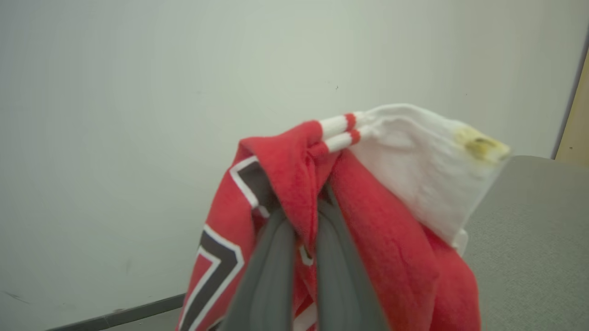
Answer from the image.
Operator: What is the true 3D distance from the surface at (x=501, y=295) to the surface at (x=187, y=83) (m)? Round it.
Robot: 0.63 metres.
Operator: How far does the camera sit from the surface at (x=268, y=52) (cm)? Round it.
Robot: 50 centimetres.
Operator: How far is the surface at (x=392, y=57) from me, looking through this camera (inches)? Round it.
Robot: 23 inches.
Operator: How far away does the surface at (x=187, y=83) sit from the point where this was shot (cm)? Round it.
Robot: 48 centimetres.
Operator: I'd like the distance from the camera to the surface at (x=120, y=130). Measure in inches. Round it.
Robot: 19 inches.
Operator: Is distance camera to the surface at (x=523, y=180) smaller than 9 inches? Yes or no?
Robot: No.
